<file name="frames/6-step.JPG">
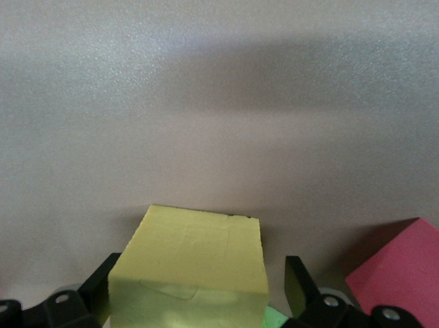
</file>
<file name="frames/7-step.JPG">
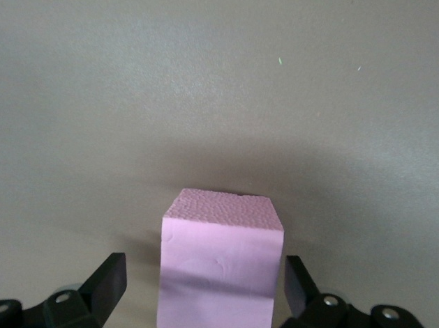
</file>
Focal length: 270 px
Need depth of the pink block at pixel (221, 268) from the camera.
around 5.3 inches
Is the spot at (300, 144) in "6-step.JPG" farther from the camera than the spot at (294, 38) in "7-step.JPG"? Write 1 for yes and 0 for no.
0
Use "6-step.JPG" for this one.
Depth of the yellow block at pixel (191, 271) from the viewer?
around 4.4 inches
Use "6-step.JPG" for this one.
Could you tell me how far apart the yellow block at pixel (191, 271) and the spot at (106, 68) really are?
around 4.2 inches
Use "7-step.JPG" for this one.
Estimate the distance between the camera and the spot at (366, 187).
around 7.2 inches
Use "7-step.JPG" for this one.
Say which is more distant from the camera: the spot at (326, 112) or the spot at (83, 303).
the spot at (326, 112)
